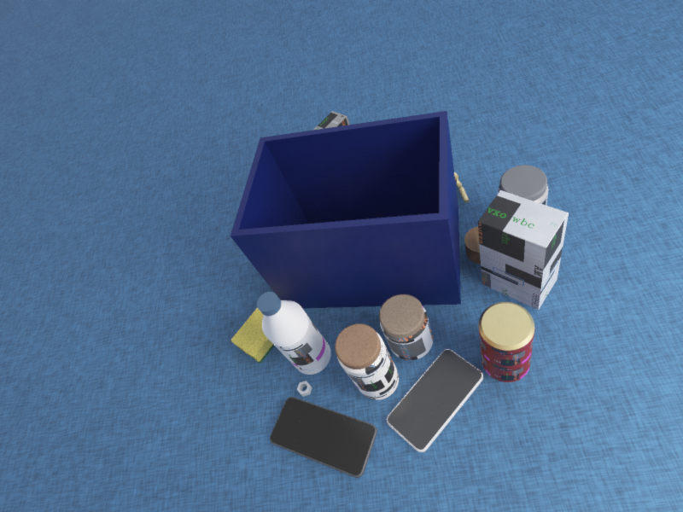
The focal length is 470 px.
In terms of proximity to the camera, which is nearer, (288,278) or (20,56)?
(288,278)

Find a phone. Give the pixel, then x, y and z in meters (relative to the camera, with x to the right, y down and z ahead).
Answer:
(324, 436), at (-0.024, 0.261, 0.677)

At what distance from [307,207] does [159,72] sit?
91.3 cm

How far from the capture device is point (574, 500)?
560mm

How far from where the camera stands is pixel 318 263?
0.690m

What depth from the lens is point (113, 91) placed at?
1.480 metres

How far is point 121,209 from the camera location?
1.126m

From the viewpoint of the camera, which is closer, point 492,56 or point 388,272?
point 388,272

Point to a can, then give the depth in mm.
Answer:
(506,340), 566 mm

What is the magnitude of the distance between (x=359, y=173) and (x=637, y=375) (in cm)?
50.0

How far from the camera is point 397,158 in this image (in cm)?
75.5

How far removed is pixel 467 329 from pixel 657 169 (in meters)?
0.429

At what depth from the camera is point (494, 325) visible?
1.906 ft

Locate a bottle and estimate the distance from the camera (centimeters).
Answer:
(294, 334), 64.4 centimeters

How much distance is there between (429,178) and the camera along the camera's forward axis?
0.785m

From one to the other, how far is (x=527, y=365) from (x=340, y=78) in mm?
853

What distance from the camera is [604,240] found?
2.419ft

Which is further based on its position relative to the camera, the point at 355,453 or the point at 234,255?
the point at 234,255

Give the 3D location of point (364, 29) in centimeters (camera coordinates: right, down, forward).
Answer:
(6.2, -62.0, 127.9)

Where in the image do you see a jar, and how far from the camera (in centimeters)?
[405,327], 64.3 centimeters

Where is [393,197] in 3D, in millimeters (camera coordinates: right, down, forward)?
(92, -105, 835)
